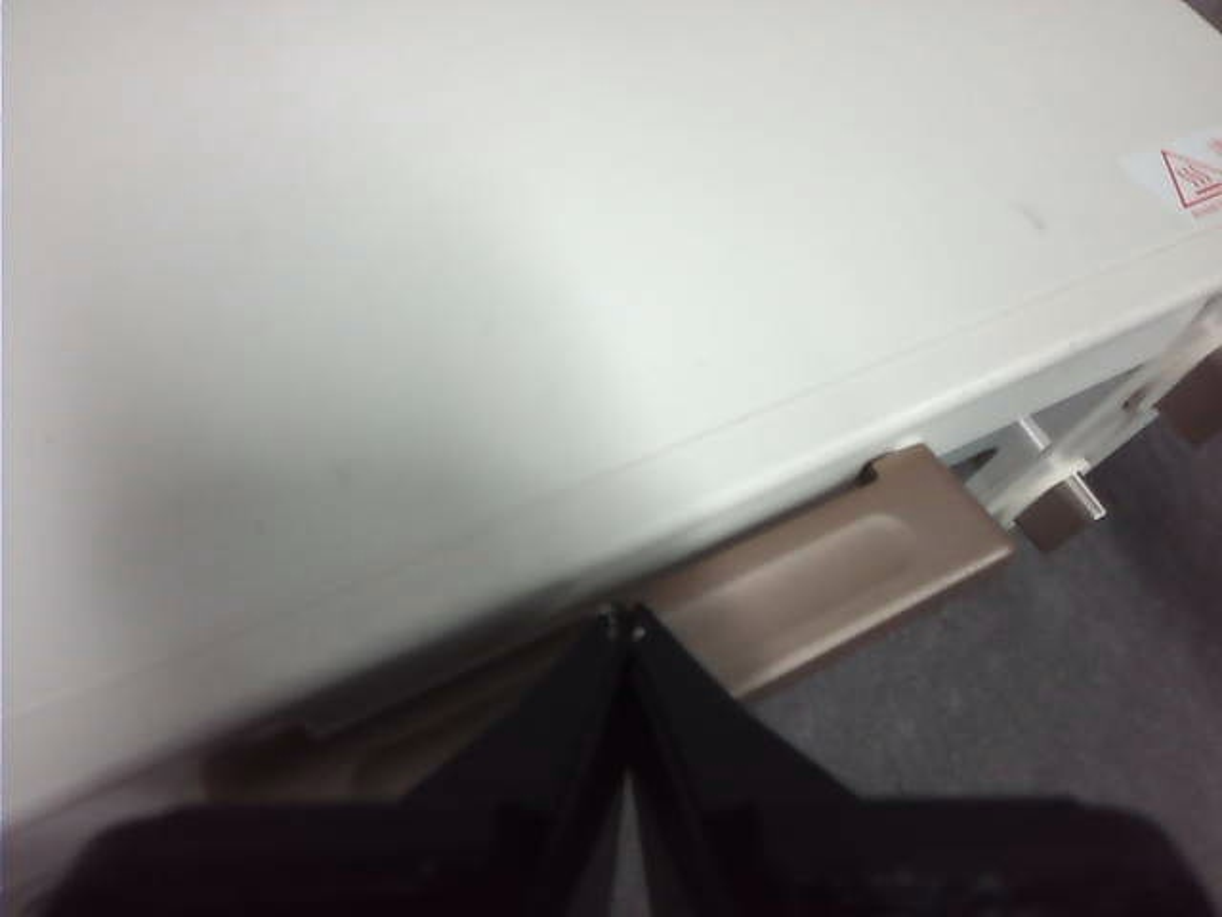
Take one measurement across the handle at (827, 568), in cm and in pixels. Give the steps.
Actual span: about 2.3 cm
Edges: (798, 516), (864, 635)
Span in pixels = sqrt((864 - 798)^2 + (635 - 516)^2) = 136 px
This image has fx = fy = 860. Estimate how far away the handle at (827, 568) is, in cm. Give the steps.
Depth = focal length * actual span / span in pixels = 860 * 2.3 / 136 = 14.5 cm
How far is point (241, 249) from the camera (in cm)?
16.1
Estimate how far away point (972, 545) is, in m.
0.158
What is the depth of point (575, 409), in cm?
15.0
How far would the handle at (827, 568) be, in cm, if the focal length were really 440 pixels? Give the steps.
Depth = focal length * actual span / span in pixels = 440 * 2.3 / 136 = 7.4 cm
